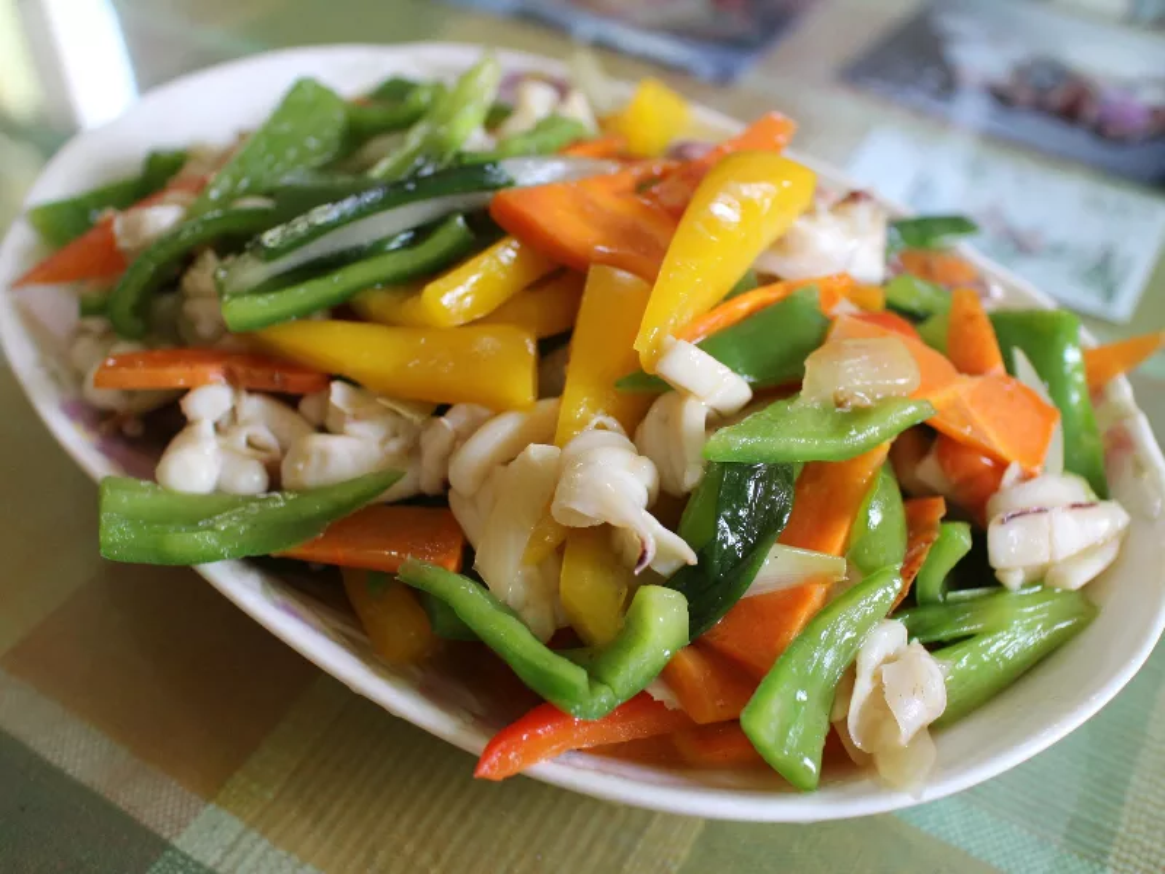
[request] Check whether the orange bell pepper strip at (417, 359) measures more than 30 mm from side to side. Yes or no?
[reply] No
[request] From the image, estimate how long the sliced carrot strip at (204, 372) really is. Roughly is fine. Reply in plain English.
[reply] At its longest, the sliced carrot strip at (204, 372) measures roughly 50 mm.
[request] Let me know the length of the orange bell pepper strip at (417, 359). Roughly is fine. Reply in plain English.
[reply] Based on the photo, the length of the orange bell pepper strip at (417, 359) is estimated at 60 mm.
[request] What is the length of the dark green pepper piece at (220, 520) at its widest or tallest, whichever is longer? Roughly is fine. Reply in plain English.
[reply] In real life, the dark green pepper piece at (220, 520) is about 62 mm long.
